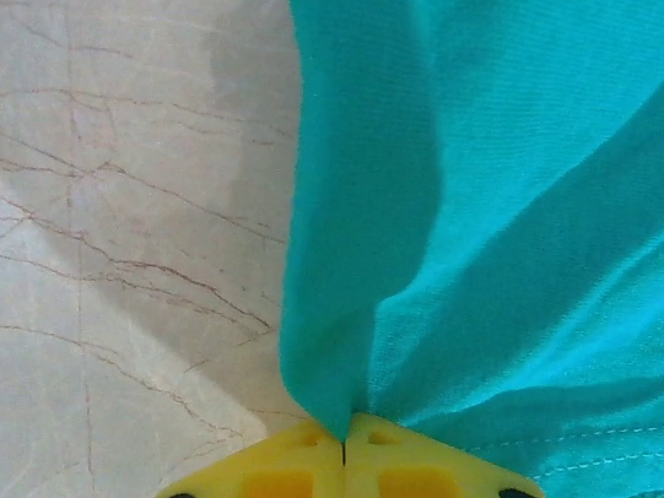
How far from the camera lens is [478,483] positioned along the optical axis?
0.06 m

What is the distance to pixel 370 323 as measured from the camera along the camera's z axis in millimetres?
82

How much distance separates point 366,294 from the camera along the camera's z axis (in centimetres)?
7.9

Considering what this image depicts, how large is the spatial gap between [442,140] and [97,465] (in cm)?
8.4

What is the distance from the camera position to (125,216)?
0.07 metres

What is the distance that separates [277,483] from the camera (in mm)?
71

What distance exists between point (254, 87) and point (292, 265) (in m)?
0.03

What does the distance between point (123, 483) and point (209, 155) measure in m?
0.07

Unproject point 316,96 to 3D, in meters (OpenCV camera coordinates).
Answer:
(-0.002, -0.022, 0.070)

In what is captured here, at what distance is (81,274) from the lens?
77mm

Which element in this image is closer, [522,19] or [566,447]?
[522,19]

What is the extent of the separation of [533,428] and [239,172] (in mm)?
75

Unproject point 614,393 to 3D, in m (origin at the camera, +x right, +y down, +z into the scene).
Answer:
(0.057, 0.029, 0.094)

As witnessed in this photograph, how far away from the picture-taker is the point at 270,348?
0.08 meters

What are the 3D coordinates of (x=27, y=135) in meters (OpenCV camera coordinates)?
(-0.044, -0.016, 0.070)

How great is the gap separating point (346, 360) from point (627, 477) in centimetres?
7.0

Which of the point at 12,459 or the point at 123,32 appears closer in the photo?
the point at 123,32

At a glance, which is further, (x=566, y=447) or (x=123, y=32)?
(x=566, y=447)

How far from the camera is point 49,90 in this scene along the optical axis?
68 mm

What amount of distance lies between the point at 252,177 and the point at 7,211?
3.8 centimetres

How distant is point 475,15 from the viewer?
68mm
